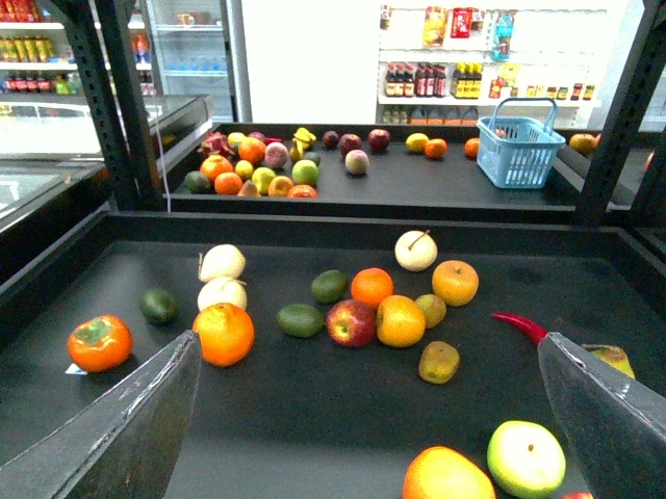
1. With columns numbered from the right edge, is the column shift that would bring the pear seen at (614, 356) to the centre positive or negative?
Positive
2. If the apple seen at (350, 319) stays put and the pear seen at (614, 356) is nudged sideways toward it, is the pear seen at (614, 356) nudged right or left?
Left
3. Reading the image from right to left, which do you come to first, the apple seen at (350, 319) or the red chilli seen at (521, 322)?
The red chilli
